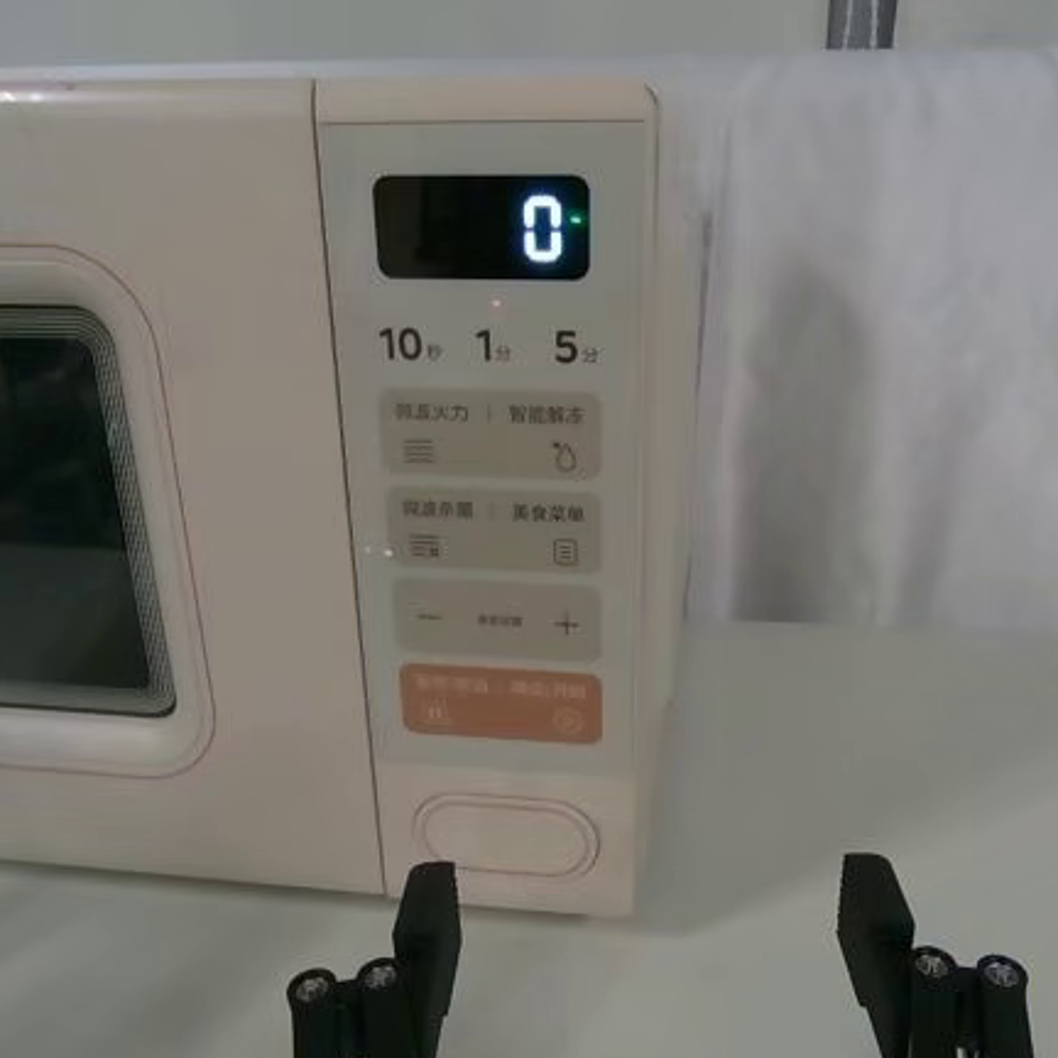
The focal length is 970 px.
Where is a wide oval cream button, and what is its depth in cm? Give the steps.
Pixel: (503, 836)
Edges: (416, 829), (597, 841)
Span in the image = sqrt((597 - 416)**2 + (841 - 829)**2) = 181 px
Real span ~ 5.6 cm
Depth = focal length * real span / span in the image = 970 * 5.6 / 181 = 30.0 cm
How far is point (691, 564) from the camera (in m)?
0.626
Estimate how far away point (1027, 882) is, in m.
0.343
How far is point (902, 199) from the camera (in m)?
0.538
